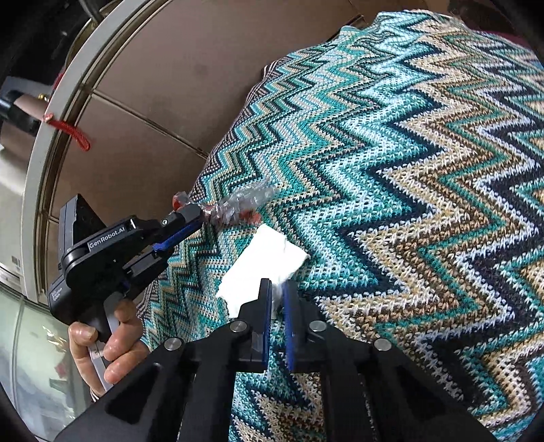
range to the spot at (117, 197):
318 mm
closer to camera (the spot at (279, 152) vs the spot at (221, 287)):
The spot at (221, 287)
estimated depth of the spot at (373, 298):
91 mm
